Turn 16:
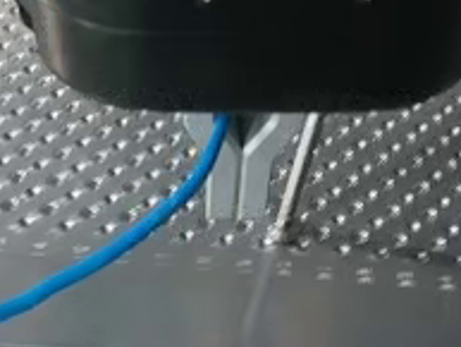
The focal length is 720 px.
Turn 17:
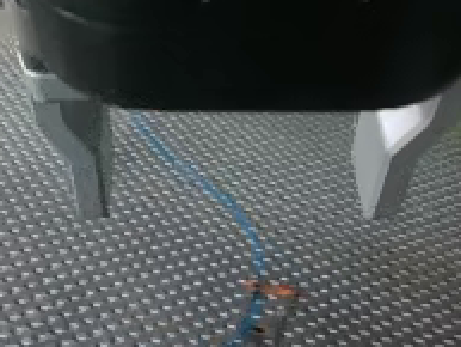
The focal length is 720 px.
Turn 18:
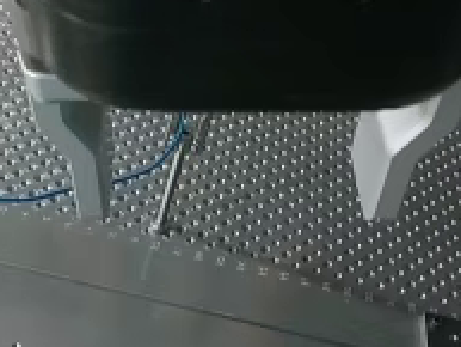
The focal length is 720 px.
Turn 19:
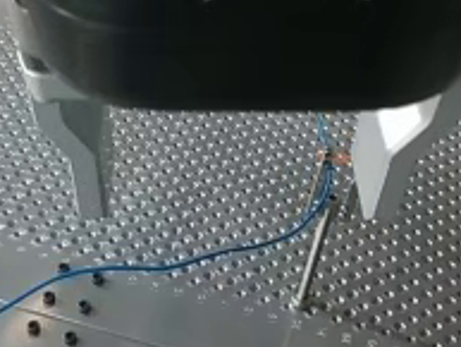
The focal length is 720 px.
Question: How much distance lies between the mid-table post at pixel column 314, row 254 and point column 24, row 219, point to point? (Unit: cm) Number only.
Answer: 25.6

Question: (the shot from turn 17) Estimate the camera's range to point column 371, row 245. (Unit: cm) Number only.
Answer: 78.3

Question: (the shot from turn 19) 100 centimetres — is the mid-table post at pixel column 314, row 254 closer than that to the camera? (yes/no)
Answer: Yes.

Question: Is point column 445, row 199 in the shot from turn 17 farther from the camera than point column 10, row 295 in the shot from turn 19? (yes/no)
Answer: Yes.

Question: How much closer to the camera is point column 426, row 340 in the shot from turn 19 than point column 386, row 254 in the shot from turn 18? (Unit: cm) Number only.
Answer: 11.1

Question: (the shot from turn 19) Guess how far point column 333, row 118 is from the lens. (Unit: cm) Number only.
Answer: 79.1

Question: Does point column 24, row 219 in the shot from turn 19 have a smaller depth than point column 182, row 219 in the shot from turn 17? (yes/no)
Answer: Yes.

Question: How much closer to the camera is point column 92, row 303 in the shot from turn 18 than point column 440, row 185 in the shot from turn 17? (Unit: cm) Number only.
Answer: 31.4

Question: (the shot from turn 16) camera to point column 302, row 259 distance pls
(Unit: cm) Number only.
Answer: 36.3

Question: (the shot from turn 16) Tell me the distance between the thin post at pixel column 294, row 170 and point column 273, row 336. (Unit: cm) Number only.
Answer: 7.6

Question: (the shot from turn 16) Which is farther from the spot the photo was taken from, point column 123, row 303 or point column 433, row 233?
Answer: point column 433, row 233

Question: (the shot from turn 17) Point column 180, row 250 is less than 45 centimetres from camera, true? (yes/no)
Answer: No.

